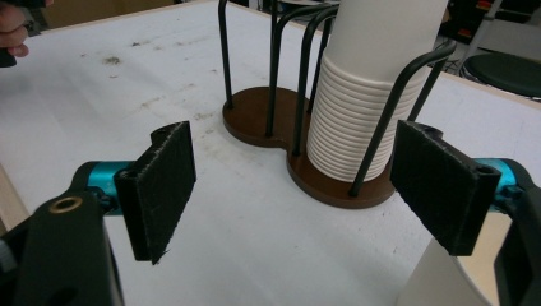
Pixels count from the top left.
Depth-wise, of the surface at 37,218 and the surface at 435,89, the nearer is the surface at 37,218.
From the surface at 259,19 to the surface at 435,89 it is 38.2 centimeters.
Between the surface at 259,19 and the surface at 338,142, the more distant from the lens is the surface at 259,19.
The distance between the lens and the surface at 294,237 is 21.0 centimeters.
